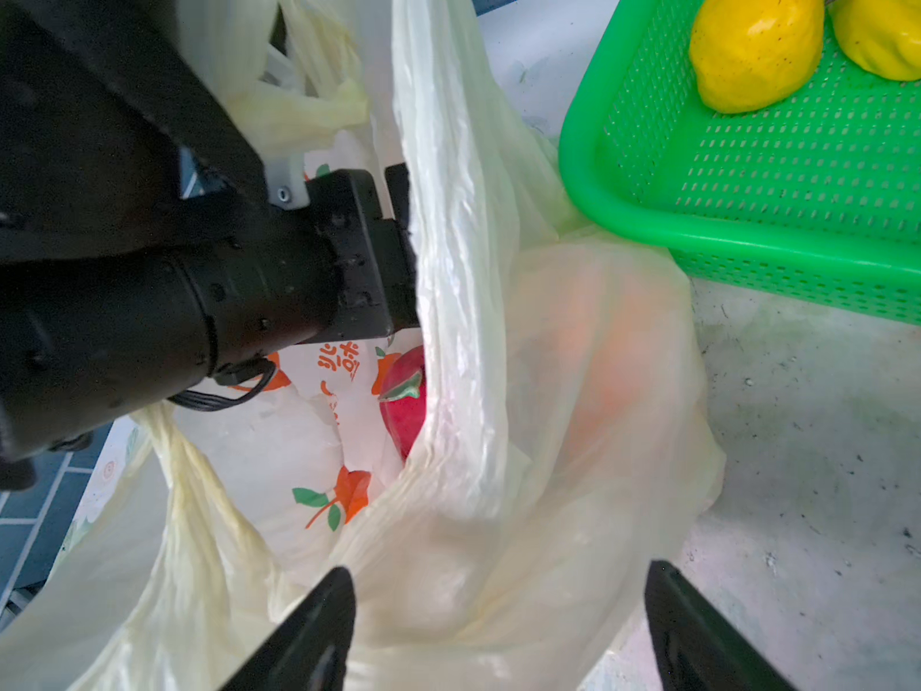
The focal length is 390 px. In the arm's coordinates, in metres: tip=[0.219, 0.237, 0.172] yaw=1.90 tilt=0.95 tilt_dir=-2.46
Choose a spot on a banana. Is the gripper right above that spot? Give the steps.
Banana: pixel (917, 41)
Going straight down, the gripper lands at: (612, 555)
Gap right in the picture ≈ 0.206 m
Gap up in the picture ≈ 0.249 m
Picture right, in the arm's axes = (cos(yaw), sin(yaw)) = (cos(1.90), sin(1.90)) = (-0.323, 0.946)
Picture up, in the arm's axes = (-sin(yaw), cos(yaw)) = (-0.946, -0.323)
Move = gap right * picture right + gap up * picture up = 0.206 * (-0.323, 0.946) + 0.249 * (-0.946, -0.323) = (-0.302, 0.114) m
Target = tip + move = (0.219, 0.237) + (-0.302, 0.114) = (-0.083, 0.351) m
Length of the move = sqrt((-0.302)^2 + 0.114^2) = 0.323 m
Lined up (within 0.02 m)? 0.323 >= 0.02, so no
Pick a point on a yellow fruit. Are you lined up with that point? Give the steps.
Yellow fruit: pixel (750, 53)
Going straight down, the gripper lands at: (612, 555)
Gap right in the picture ≈ 0.122 m
Gap up in the picture ≈ 0.253 m
Picture right, in the arm's axes = (cos(yaw), sin(yaw)) = (cos(1.90), sin(1.90)) = (-0.323, 0.946)
Picture up, in the arm's axes = (-sin(yaw), cos(yaw)) = (-0.946, -0.323)
Move = gap right * picture right + gap up * picture up = 0.122 * (-0.323, 0.946) + 0.253 * (-0.946, -0.323) = (-0.279, 0.034) m
Target = tip + move = (0.219, 0.237) + (-0.279, 0.034) = (-0.060, 0.271) m
Length of the move = sqrt((-0.279)^2 + 0.034^2) = 0.281 m
Lined up (within 0.02 m)? 0.281 >= 0.02, so no
